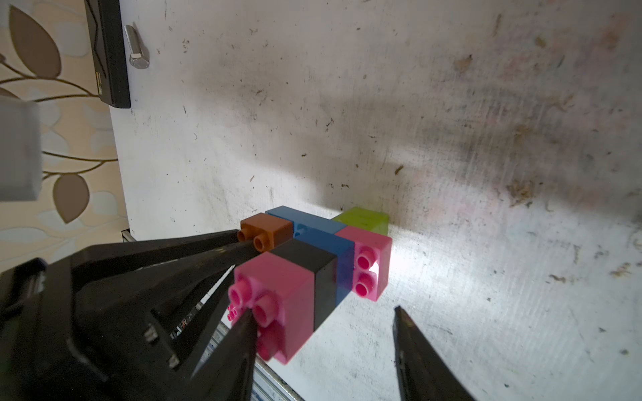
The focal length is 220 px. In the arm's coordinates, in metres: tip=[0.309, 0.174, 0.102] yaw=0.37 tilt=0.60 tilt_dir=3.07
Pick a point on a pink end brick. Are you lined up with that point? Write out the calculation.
Pink end brick: at (373, 245)
Where the gripper would land if lowered vertically: (368, 272)
Offset right in the picture ≈ 0.000 m
Offset up in the picture ≈ 0.014 m
Picture right, in the arm's axes = (cos(yaw), sin(yaw)) = (cos(0.37), sin(0.37)) = (0.932, 0.362)
Picture up, in the arm's axes = (-sin(yaw), cos(yaw)) = (-0.362, 0.932)
Move = offset right × picture right + offset up × picture up = 0.000 × (0.932, 0.362) + 0.014 × (-0.362, 0.932) = (-0.005, 0.013) m
Target = tip + move = (0.309, 0.174) + (-0.005, 0.013) = (0.304, 0.187) m
Length of the move = √((-0.005)² + 0.013²) = 0.014 m
Lined up (within 0.02 m)? 0.014 < 0.02, so yes
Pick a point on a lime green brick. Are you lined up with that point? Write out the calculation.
Lime green brick: at (364, 219)
Where the gripper would land if lowered vertically: (368, 272)
Offset right in the picture ≈ -0.020 m
Offset up in the picture ≈ 0.016 m
Picture right, in the arm's axes = (cos(yaw), sin(yaw)) = (cos(0.37), sin(0.37)) = (0.932, 0.362)
Picture up, in the arm's axes = (-sin(yaw), cos(yaw)) = (-0.362, 0.932)
Move = offset right × picture right + offset up × picture up = -0.020 × (0.932, 0.362) + 0.016 × (-0.362, 0.932) = (-0.024, 0.008) m
Target = tip + move = (0.309, 0.174) + (-0.024, 0.008) = (0.285, 0.182) m
Length of the move = √((-0.024)² + 0.008²) = 0.025 m
Lined up (within 0.02 m)? 0.025 ≥ 0.02, so no
